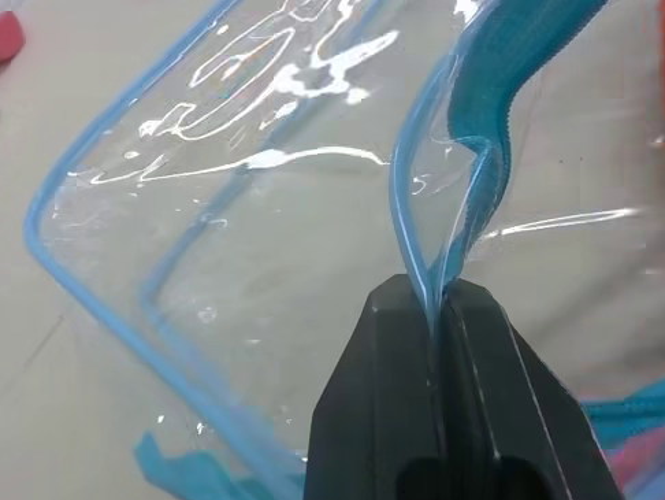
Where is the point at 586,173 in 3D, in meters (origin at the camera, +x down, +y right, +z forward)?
(-0.022, 0.071, 0.148)

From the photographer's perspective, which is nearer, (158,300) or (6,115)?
(158,300)

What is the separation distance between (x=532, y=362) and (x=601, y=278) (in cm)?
7.3

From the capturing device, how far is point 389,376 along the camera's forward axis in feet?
0.214

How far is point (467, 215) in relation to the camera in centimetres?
10.9

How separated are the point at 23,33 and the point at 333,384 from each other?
17.57 inches

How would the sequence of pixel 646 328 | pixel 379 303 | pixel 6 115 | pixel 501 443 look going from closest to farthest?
pixel 501 443, pixel 379 303, pixel 646 328, pixel 6 115

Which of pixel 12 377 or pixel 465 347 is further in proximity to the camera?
pixel 12 377

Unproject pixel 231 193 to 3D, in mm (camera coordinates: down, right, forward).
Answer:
(-21, -37, 203)

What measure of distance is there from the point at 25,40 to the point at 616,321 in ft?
1.453

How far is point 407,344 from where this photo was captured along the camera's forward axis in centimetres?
7.0

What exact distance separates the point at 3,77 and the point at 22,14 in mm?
50

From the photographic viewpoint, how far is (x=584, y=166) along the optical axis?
14.9cm

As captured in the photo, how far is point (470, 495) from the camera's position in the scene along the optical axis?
0.200ft

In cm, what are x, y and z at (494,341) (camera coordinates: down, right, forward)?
(1.2, 2.2, 7.1)

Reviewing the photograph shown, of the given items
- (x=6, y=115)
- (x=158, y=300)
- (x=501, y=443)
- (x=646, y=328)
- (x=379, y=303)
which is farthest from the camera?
(x=6, y=115)

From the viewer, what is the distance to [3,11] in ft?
1.202

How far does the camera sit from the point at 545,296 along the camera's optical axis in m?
0.134

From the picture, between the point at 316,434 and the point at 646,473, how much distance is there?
0.062 meters

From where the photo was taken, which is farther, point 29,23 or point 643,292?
point 29,23

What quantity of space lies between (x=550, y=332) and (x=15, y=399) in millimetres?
195

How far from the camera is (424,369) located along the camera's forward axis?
0.066 meters

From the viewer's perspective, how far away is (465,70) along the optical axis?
92mm
